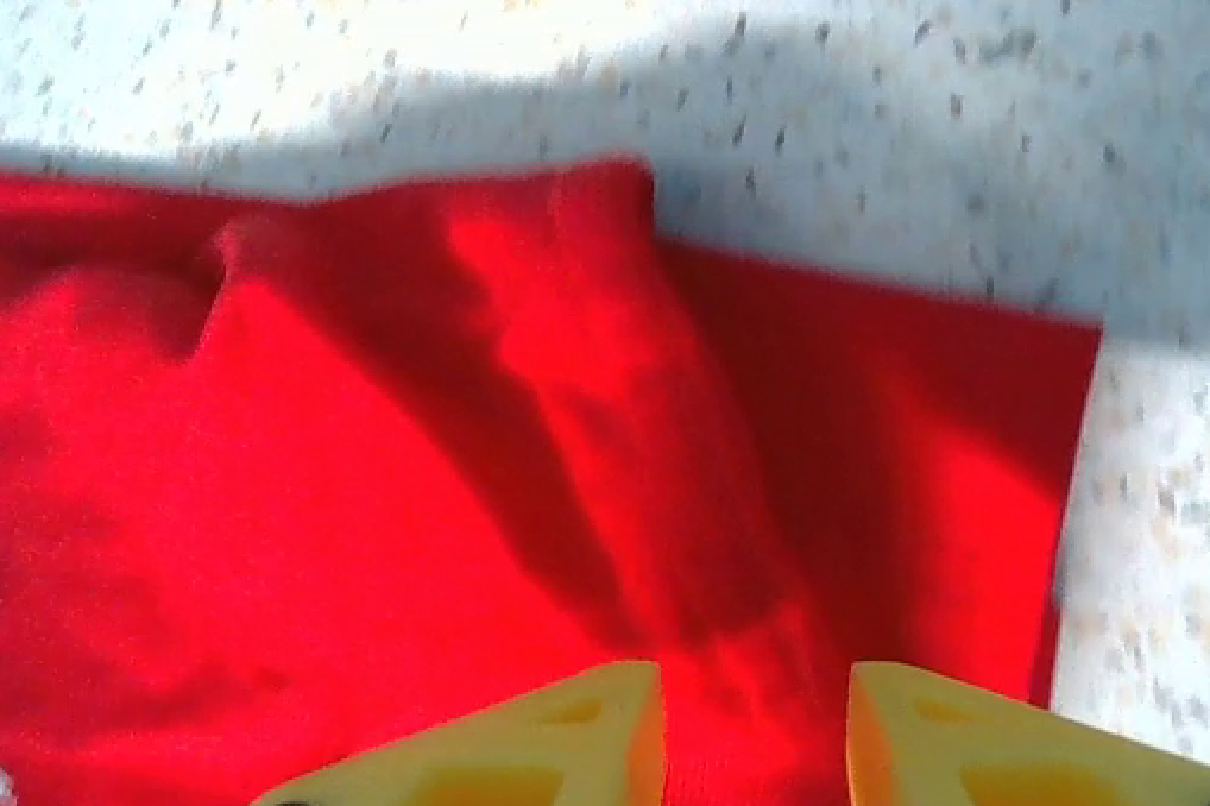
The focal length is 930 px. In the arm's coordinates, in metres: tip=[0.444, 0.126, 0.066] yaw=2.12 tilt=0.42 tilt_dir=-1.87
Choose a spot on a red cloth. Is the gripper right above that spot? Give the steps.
Red cloth: at (343, 471)
Where the gripper would land: (828, 577)
Gap right in the image ≈ -0.072 m
Gap up in the image ≈ 0.013 m
Image right, in the arm's axes = (cos(yaw), sin(yaw)) = (cos(2.12), sin(2.12)) = (-0.522, 0.853)
Image up, in the arm's axes = (-sin(yaw), cos(yaw)) = (-0.853, -0.522)
Move = gap right × image right + gap up × image up = -0.072 × (-0.522, 0.853) + 0.013 × (-0.853, -0.522) = (0.026, -0.068) m
Target = tip + move = (0.444, 0.126) + (0.026, -0.068) = (0.470, 0.058) m
Length of the move = √(0.026² + (-0.068)²) = 0.073 m
Lined up (within 0.02 m)? 0.073 ≥ 0.02, so no
